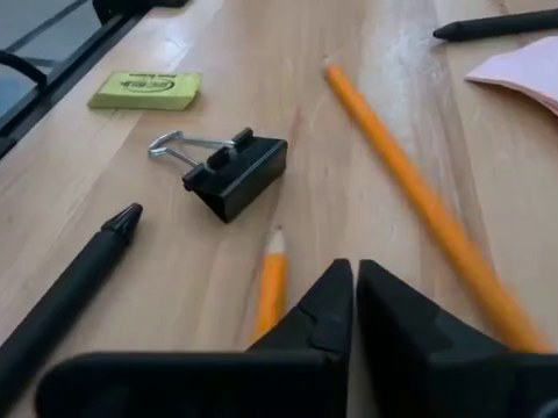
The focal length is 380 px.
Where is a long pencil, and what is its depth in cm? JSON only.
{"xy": [489, 308], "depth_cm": 10.5}
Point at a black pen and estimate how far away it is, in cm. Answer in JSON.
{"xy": [48, 303], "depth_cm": 10.1}
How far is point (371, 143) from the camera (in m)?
0.154
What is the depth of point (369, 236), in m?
0.124
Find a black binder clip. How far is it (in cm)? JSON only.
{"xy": [228, 174], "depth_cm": 12.7}
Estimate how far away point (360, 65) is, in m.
0.195
